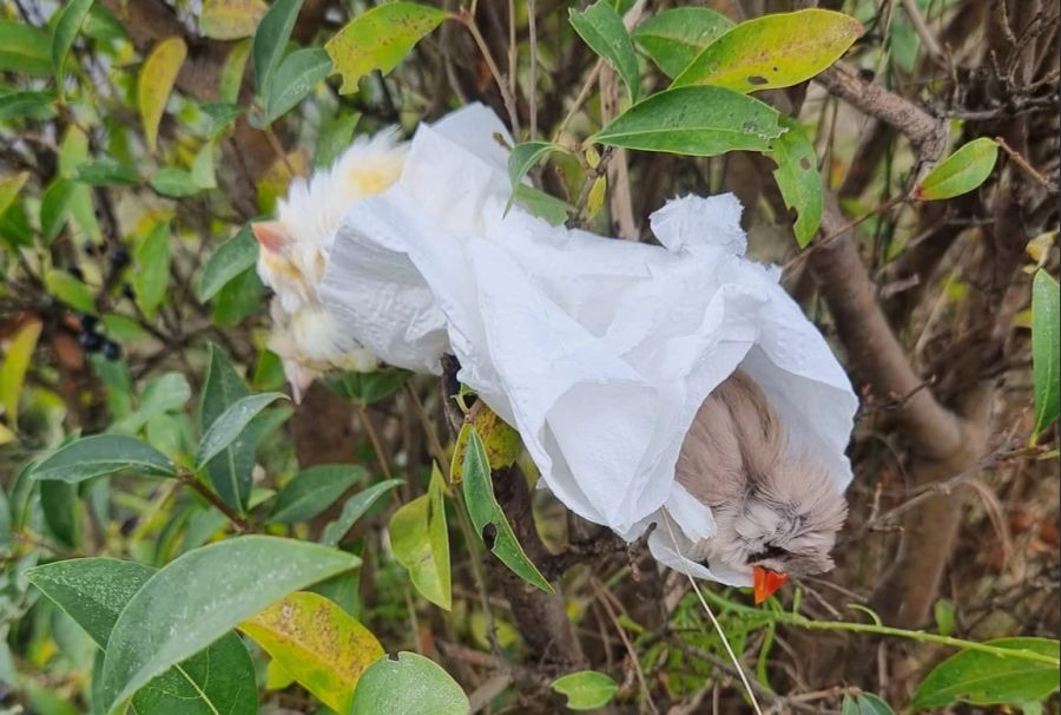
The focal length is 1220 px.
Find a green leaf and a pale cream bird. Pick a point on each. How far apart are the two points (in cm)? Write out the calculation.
Green leaf: pixel (772, 51), depth ≈ 28.5 cm
Pale cream bird: pixel (310, 258), depth ≈ 32.3 cm
Difference in the image plane ≈ 12.3 cm
Depth difference = 32.3 - 28.5 = 3.8 cm
Total distance = √(difference in the image plane² + depth difference²) = √(12.3² + 3.8²) = 12.9 cm
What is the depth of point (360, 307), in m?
0.31
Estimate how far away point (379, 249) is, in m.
0.30
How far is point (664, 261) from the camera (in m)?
0.29
